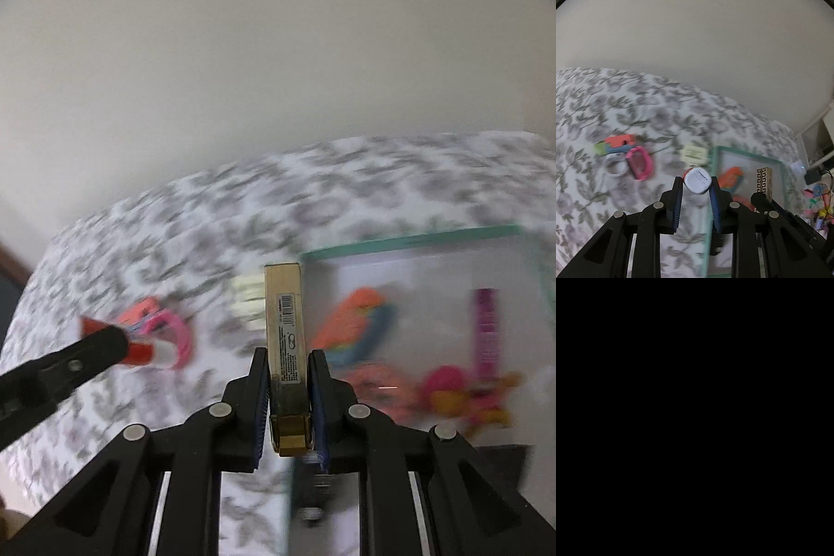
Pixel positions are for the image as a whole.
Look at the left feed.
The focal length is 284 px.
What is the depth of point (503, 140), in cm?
30.5
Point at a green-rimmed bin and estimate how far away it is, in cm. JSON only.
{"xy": [414, 238], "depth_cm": 24.3}
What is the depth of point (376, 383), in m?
0.188
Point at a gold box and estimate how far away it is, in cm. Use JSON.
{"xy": [284, 322], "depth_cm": 11.5}
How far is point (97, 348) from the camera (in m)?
0.102
